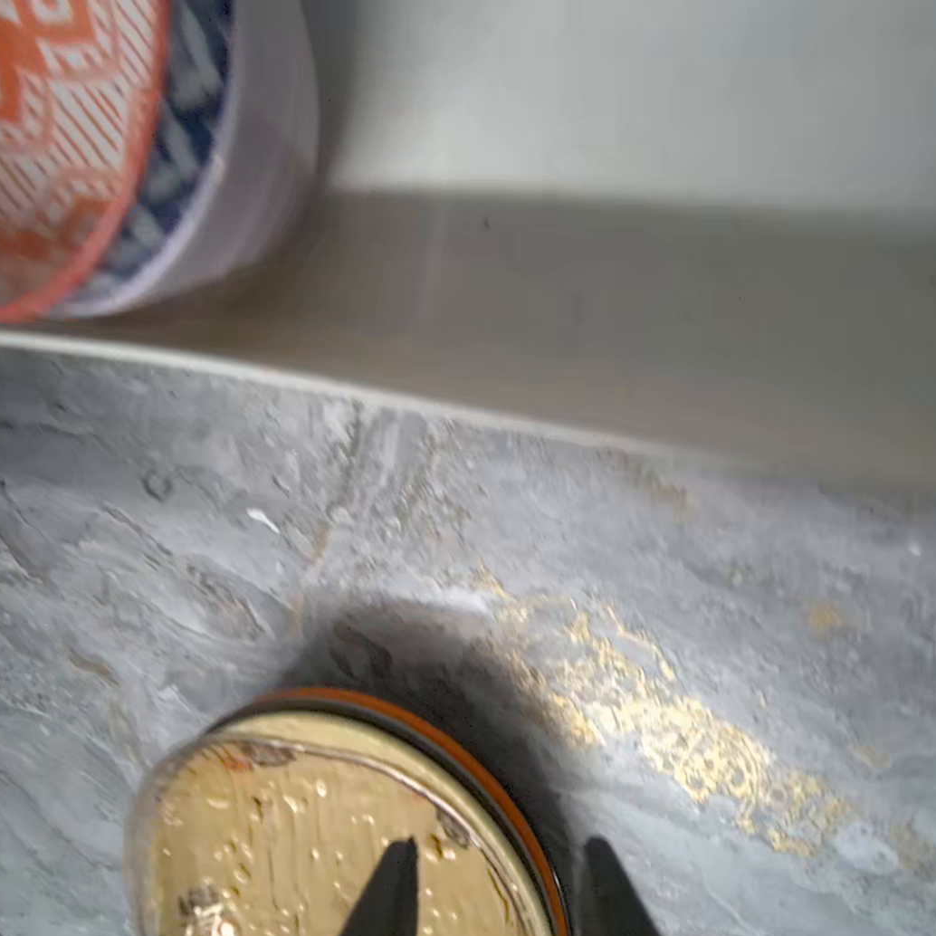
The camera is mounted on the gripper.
### Of the lilac bowl at pixel (262, 188) and the orange plate at pixel (469, 762), which one is closer to the gripper's fingertips?
orange plate

### To reach the mustard plate at pixel (271, 865), which vertical direction in the picture must the lilac bowl at pixel (262, 188) travel?
down

### Relative to the orange plate at pixel (469, 762), is the mustard plate at pixel (271, 865) on the left or the right in the image?
left

### Destination is the lilac bowl at pixel (262, 188). Moving the mustard plate at pixel (271, 865) there: closer to the camera or farther from the camera?
closer

